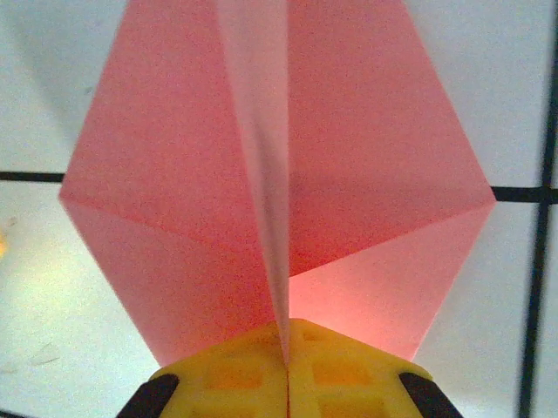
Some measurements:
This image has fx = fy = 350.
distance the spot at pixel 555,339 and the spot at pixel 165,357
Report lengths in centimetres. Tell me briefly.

They're about 11.9 cm apart.

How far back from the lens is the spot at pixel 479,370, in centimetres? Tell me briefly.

Close to 9.4 cm.

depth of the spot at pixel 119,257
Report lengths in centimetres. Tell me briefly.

About 12.1 cm.

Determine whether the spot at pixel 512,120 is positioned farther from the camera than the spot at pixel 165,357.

no

